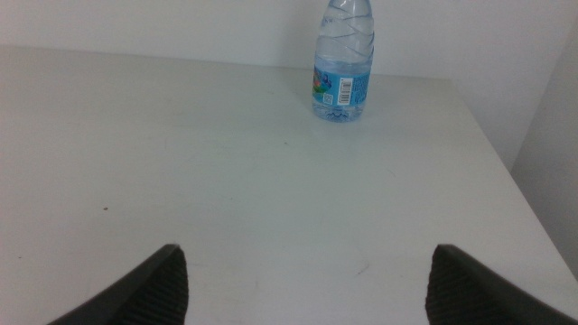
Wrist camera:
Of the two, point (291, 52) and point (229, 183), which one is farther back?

point (291, 52)

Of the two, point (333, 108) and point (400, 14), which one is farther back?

point (400, 14)

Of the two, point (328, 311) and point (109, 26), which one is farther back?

point (109, 26)

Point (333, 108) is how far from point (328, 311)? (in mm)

264

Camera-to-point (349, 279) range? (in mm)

284

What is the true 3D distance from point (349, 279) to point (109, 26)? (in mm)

523

